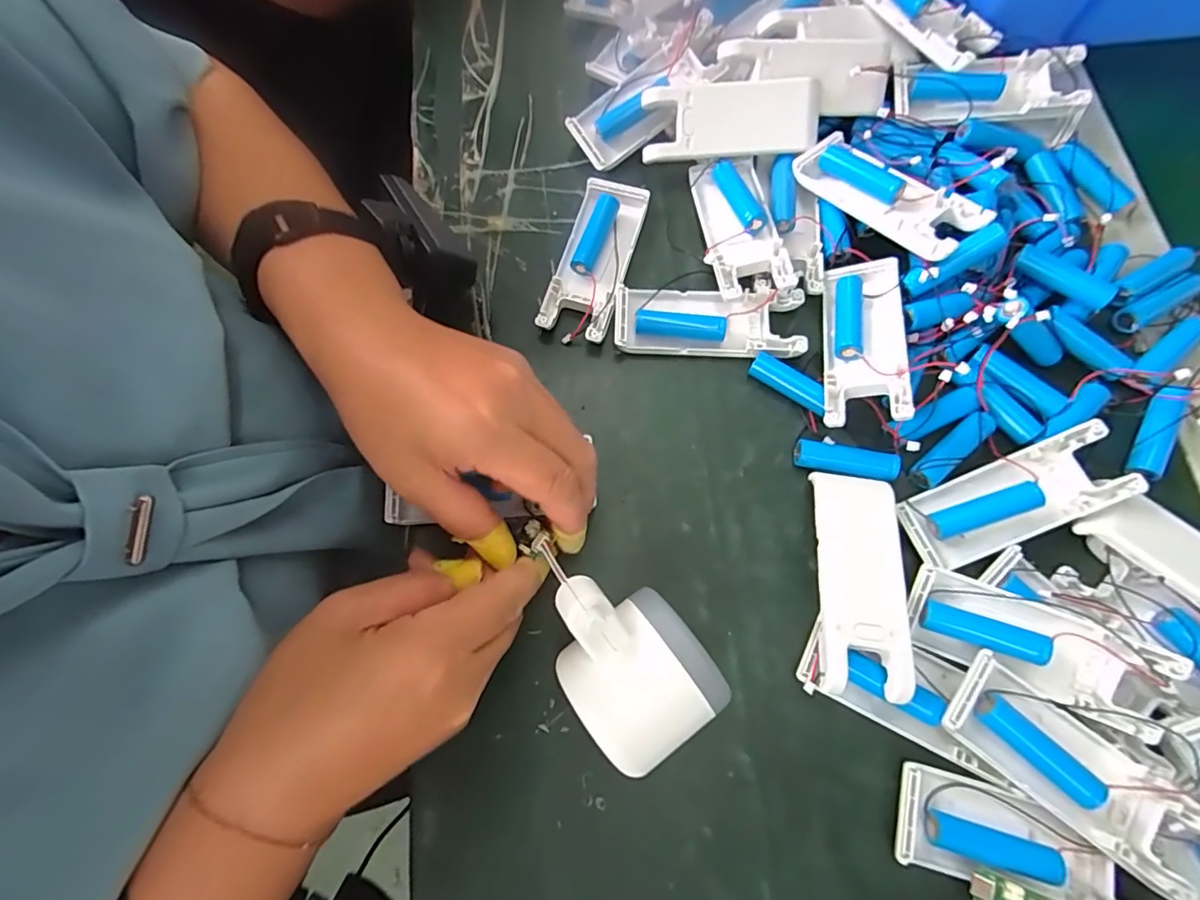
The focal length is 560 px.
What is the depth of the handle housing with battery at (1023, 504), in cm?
27.1
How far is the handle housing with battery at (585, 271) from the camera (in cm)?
32.8
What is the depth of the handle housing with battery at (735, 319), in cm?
31.6
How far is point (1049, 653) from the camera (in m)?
0.24
